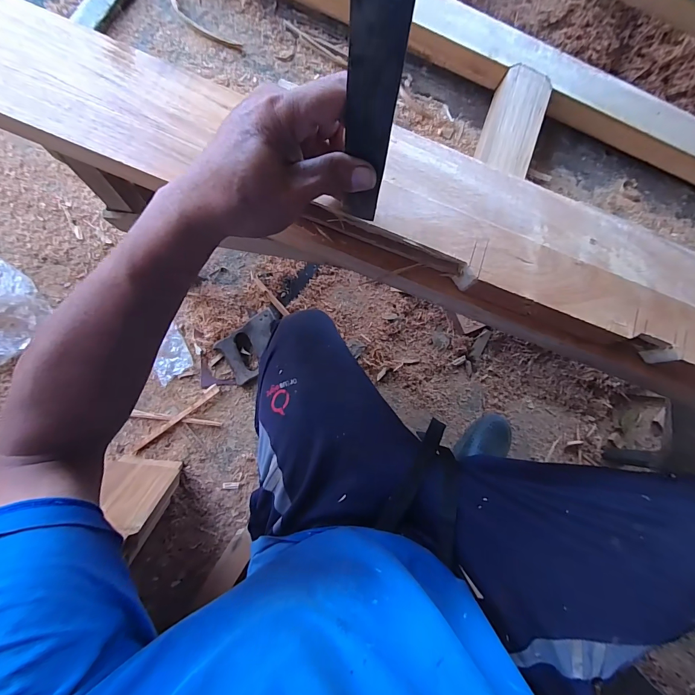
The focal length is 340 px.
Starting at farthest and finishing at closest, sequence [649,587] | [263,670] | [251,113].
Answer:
[649,587] > [263,670] > [251,113]

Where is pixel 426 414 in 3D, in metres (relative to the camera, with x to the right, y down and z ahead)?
(0.187, 0.158, 0.817)

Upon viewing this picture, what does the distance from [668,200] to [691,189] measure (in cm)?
3.1

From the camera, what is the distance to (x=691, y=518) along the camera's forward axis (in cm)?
35.6

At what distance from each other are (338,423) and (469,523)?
209 mm

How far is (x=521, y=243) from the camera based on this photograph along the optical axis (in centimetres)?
30.0

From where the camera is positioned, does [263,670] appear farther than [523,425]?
No

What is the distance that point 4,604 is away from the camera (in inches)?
7.35

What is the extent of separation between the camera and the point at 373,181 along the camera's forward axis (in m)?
0.22

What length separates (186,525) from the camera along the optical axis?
73.4cm

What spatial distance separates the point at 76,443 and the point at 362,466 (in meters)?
0.33

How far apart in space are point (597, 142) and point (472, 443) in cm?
57.7

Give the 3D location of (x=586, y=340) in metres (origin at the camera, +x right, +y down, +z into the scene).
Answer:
(0.228, -0.007, 0.329)

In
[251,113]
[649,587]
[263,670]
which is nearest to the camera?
[251,113]

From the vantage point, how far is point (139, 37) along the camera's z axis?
0.36 meters

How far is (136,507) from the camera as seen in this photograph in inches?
22.81

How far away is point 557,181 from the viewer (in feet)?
1.33

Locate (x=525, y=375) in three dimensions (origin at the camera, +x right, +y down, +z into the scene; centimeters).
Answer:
(43.9, 6.9, 85.2)

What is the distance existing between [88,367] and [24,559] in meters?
0.12

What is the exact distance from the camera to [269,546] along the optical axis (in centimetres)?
47.2

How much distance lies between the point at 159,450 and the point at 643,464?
1.03 m

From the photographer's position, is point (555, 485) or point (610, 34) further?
point (610, 34)

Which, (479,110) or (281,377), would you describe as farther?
(281,377)
